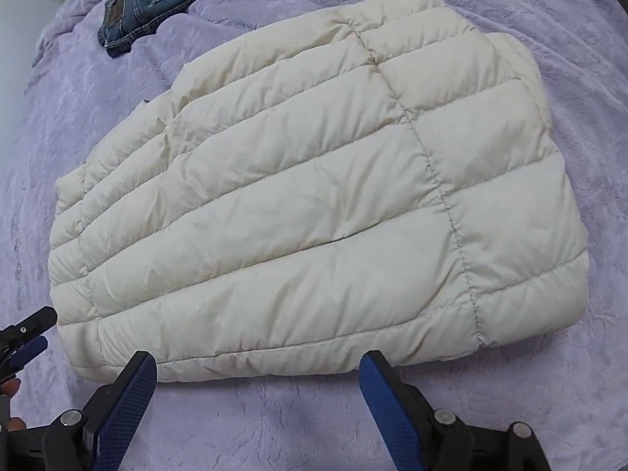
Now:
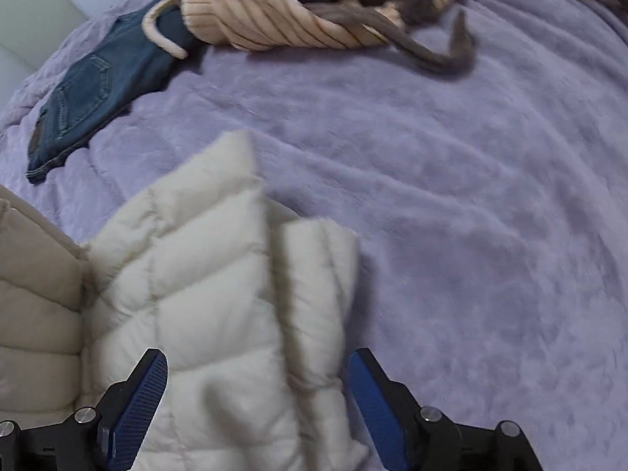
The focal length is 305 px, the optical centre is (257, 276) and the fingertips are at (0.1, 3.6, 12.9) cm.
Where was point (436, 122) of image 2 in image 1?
[548, 15]
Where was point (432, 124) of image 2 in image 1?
[546, 15]
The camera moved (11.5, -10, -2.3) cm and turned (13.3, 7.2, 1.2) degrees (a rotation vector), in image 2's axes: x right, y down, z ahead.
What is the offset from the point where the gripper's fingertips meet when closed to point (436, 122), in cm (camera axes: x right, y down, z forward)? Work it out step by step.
Match in image 1: (548, 15)
Lens distortion: too large to triangulate
Depth ≈ 20.4 cm
Right of the camera ≈ 15.3 cm
Down from the camera ≈ -13.2 cm
From the fingertips = (right, down, depth) - fingertips = (15.3, -13.2, 20.4) - (0.1, 3.6, 12.9) = (15.2, -16.8, 7.5) cm
Would the fingertips close on that exact spot? no
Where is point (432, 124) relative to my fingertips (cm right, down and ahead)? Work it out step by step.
Match in image 1: (546, 15)
Lens distortion: too large to triangulate
Depth ≈ 20.5 cm
Right of the camera ≈ 14.9 cm
Down from the camera ≈ -13.0 cm
From the fingertips = (right, down, depth) - fingertips = (14.9, -13.0, 20.5) - (0.1, 3.6, 12.9) = (14.8, -16.6, 7.6) cm
Would the fingertips close on that exact spot? no
